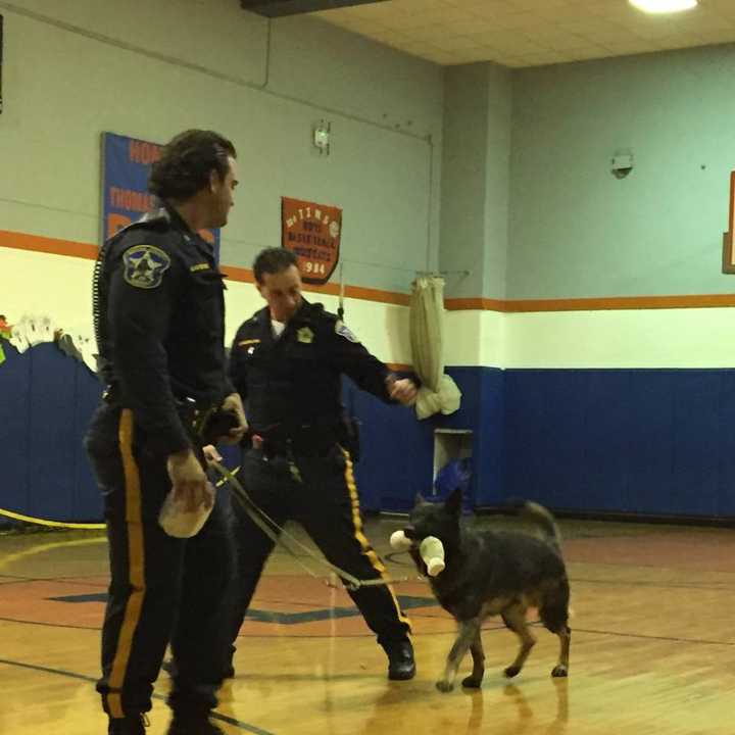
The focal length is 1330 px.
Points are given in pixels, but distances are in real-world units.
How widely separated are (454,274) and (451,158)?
148cm

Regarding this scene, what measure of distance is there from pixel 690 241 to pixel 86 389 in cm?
730

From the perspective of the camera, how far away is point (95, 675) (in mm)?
5543

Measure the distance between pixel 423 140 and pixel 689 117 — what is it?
3.27 meters

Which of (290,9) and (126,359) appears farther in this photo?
(290,9)

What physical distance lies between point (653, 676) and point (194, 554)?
277cm

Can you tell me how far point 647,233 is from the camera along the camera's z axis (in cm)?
1594

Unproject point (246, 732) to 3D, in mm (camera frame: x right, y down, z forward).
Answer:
(-415, 1251, 4555)

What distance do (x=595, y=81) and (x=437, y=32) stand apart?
219 cm

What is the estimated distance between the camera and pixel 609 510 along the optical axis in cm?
1609

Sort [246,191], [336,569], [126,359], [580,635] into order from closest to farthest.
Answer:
[126,359] < [336,569] < [580,635] < [246,191]

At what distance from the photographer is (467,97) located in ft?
55.0

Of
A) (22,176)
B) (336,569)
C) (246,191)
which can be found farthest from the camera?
(246,191)

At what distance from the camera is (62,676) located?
5484 mm

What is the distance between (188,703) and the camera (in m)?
3.84

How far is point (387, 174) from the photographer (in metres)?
16.2

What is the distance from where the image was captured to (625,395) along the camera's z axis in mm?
16000

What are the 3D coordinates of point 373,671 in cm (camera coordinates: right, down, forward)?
(2, 133, 582)

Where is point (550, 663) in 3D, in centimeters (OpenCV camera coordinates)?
(84, 136, 609)

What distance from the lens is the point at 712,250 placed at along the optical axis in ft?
50.7

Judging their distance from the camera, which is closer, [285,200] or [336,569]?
[336,569]

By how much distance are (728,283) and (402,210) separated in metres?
4.01

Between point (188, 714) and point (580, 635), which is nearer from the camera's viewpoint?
point (188, 714)
